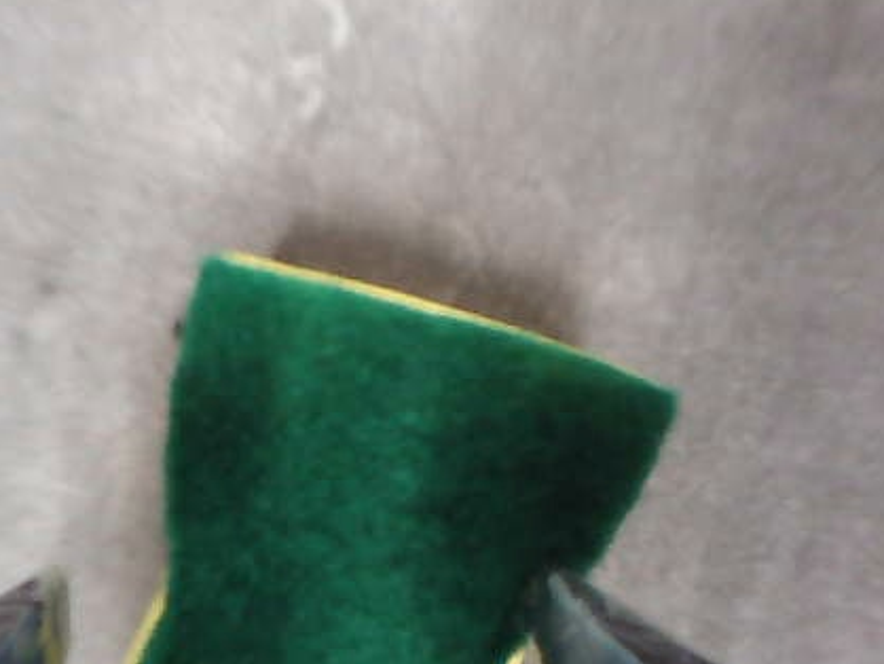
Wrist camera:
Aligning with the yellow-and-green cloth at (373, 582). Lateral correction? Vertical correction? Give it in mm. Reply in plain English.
Move 9 millimeters to the right and 9 millimeters up.
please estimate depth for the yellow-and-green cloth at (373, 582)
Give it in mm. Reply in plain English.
About 120 millimeters.
